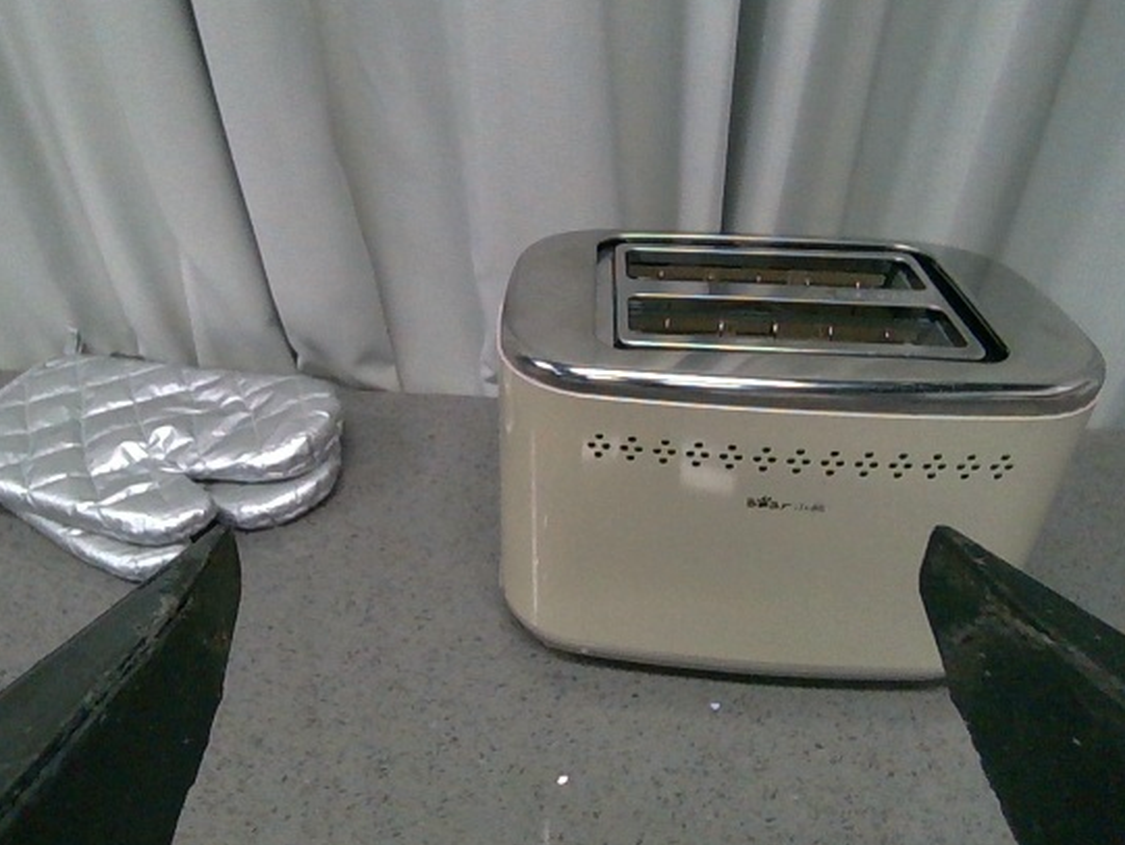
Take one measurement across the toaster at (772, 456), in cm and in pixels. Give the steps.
Actual size ≈ 23.1 cm
Edge pixels: (501, 445), (1064, 469)
Size in the image = sqrt((1064 - 501)^2 + (469 - 445)^2) = 564 px
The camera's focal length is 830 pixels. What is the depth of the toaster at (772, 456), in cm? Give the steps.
Distance from the camera = focal length * actual size / size in the image = 830 * 23.1 / 564 = 34.0 cm
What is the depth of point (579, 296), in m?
0.38
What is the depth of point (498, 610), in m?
0.45
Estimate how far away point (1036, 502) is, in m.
0.34
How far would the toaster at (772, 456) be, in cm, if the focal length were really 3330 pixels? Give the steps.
Distance from the camera = focal length * actual size / size in the image = 3330 * 23.1 / 564 = 136.4 cm
